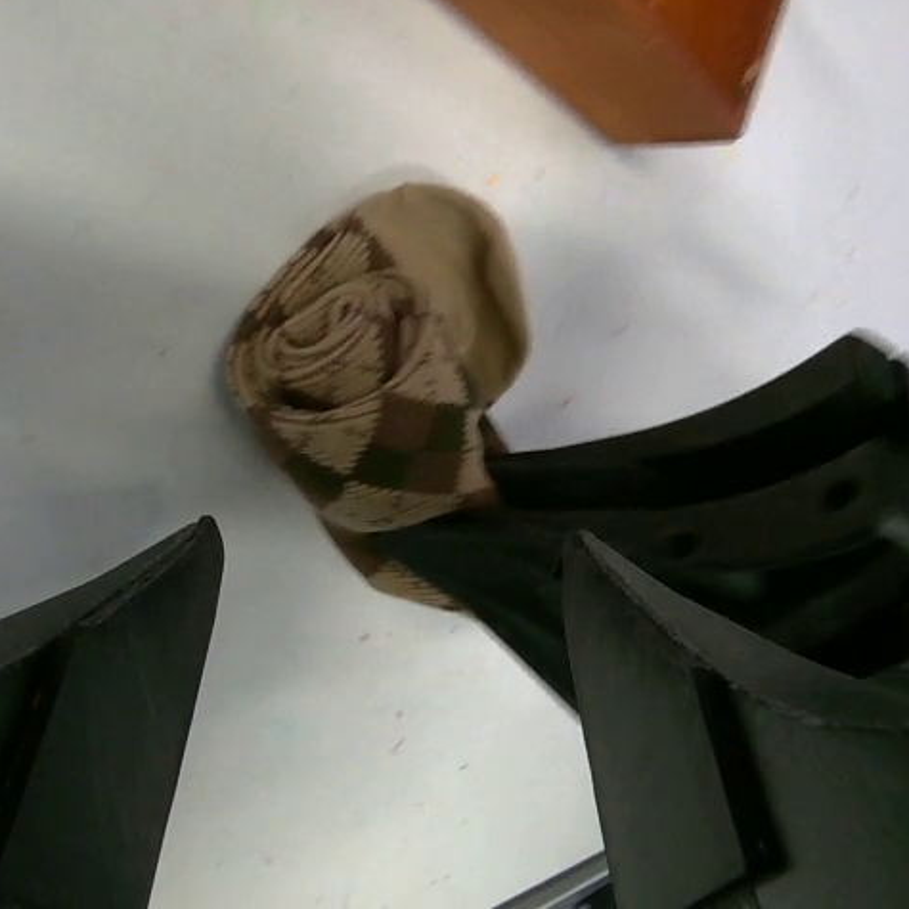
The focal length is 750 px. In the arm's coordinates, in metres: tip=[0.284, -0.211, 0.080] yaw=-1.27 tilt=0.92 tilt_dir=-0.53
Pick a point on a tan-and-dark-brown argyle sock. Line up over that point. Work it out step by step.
Tan-and-dark-brown argyle sock: pixel (374, 354)
Where the gripper would land: (215, 460)
Error right in the image ~ 0.016 m
Error up in the image ~ 0.033 m
Image right, in the arm's axes = (cos(yaw), sin(yaw)) = (cos(-1.27), sin(-1.27)) = (0.296, -0.955)
Image up, in the arm's axes = (-sin(yaw), cos(yaw)) = (0.955, 0.296)
Move = error right * image right + error up * image up = 0.016 * (0.296, -0.955) + 0.033 * (0.955, 0.296) = (0.036, -0.006) m
New position = tip + move = (0.284, -0.211) + (0.036, -0.006) = (0.320, -0.217) m
Distance to move = sqrt(0.036**2 + (-0.006)**2) = 0.036 m
Lined up before moving (within 0.02 m)? 0.036 >= 0.02, so no
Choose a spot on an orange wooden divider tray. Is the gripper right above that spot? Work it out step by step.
Orange wooden divider tray: pixel (659, 66)
Where the gripper would land: (215, 460)
Error right in the image ~ 0.115 m
Error up in the image ~ 0.103 m
Image right, in the arm's axes = (cos(yaw), sin(yaw)) = (cos(-1.27), sin(-1.27)) = (0.296, -0.955)
Image up, in the arm's axes = (-sin(yaw), cos(yaw)) = (0.955, 0.296)
Move = error right * image right + error up * image up = 0.115 * (0.296, -0.955) + 0.103 * (0.955, 0.296) = (0.132, -0.079) m
New position = tip + move = (0.284, -0.211) + (0.132, -0.079) = (0.416, -0.290) m
Distance to move = sqrt(0.132**2 + (-0.079)**2) = 0.154 m
Lined up (within 0.02 m)? 0.154 >= 0.02, so no
